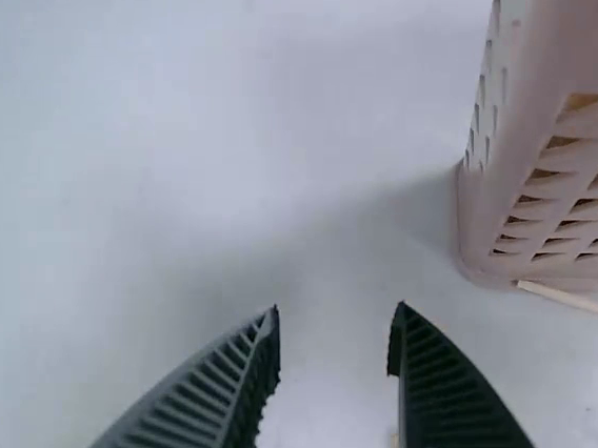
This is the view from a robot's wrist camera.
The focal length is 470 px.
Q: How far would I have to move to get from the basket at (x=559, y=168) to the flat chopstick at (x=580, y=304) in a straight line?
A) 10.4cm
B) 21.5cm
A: A) 10.4cm
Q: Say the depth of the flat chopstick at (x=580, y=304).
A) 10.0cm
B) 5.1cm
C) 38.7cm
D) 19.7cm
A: D) 19.7cm
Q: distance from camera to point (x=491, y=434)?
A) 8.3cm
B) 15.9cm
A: A) 8.3cm
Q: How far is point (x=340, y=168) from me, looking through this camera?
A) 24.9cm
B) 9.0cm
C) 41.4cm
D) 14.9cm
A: A) 24.9cm
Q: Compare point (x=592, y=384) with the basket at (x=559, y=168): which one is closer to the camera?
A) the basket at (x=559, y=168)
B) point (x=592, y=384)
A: A) the basket at (x=559, y=168)
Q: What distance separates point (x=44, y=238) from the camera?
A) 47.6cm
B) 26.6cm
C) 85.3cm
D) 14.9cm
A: B) 26.6cm
